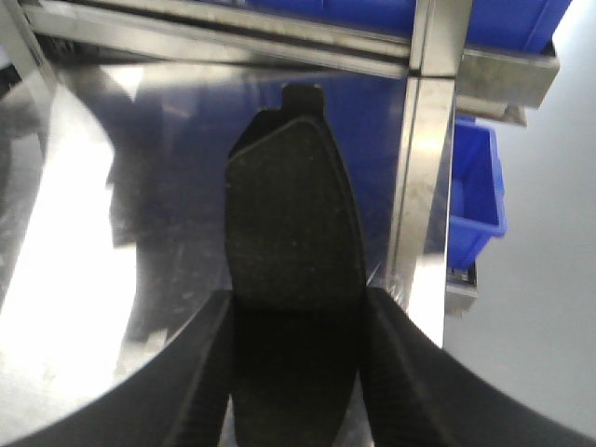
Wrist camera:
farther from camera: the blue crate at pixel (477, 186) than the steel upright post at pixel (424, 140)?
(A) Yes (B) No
(A)

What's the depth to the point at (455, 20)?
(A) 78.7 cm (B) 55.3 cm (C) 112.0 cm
(B)

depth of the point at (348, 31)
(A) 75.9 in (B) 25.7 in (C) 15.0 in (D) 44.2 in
(B)

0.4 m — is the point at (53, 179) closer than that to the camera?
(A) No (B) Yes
(A)

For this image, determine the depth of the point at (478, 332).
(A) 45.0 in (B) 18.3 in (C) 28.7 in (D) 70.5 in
(A)

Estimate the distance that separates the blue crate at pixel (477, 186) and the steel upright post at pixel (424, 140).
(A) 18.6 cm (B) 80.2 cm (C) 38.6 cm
(B)

